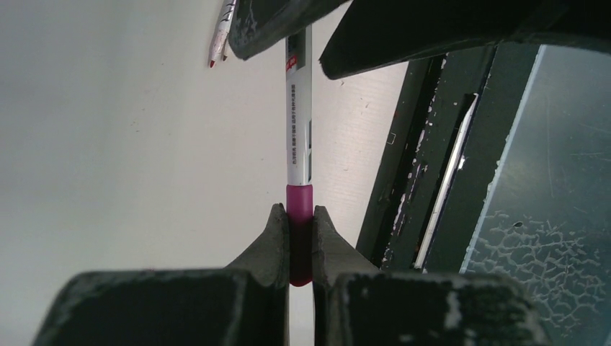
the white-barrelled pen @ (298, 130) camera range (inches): 5
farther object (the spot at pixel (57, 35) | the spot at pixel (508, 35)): spot at pixel (57, 35)
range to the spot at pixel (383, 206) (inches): 15
